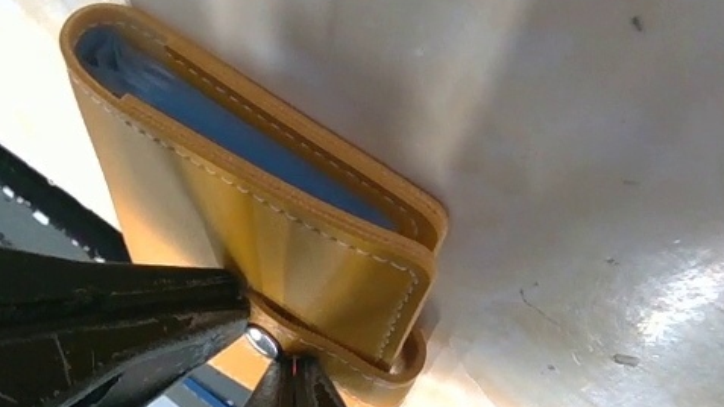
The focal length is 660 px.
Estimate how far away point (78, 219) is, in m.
0.253
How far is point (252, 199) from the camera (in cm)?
10.8
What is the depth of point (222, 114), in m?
0.112
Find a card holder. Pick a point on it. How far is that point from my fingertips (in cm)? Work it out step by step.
Where the fingertips would meet: pixel (298, 364), depth ≈ 14.9 cm
Card holder: pixel (246, 193), depth ≈ 10.7 cm
Ahead = object depth - fingertip depth = 10.7 - 14.9 = -4.2 cm
Right of the fingertips ≈ -0.7 cm
Down from the fingertips ≈ -3.3 cm
Distance = √(ahead² + right² + down²) = √((-4.2)² + (-0.7)² + (-3.3)²) = 5.4 cm
